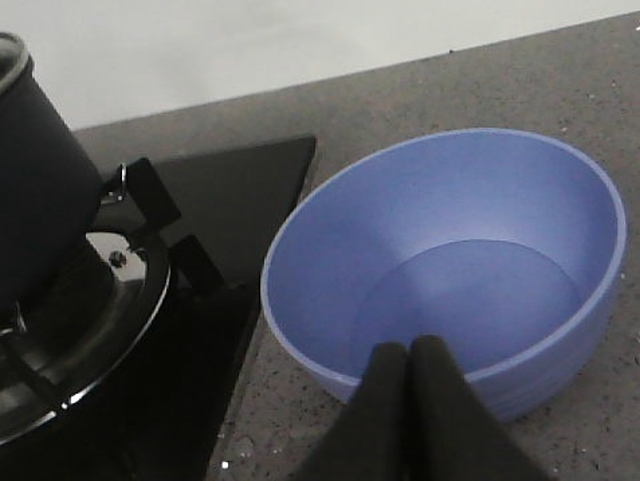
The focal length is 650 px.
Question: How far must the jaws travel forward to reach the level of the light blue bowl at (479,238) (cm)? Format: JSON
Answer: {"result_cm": 21.5}

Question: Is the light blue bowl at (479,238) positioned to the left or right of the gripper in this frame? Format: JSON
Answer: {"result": "right"}

